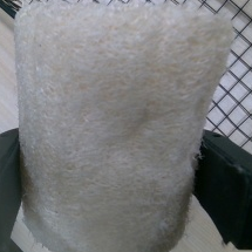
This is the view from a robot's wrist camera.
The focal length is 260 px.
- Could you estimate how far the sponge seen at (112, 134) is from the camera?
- 6.5cm
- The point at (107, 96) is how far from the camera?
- 6.1cm
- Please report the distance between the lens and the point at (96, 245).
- 7.6cm
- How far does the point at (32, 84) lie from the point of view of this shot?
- 6.3cm
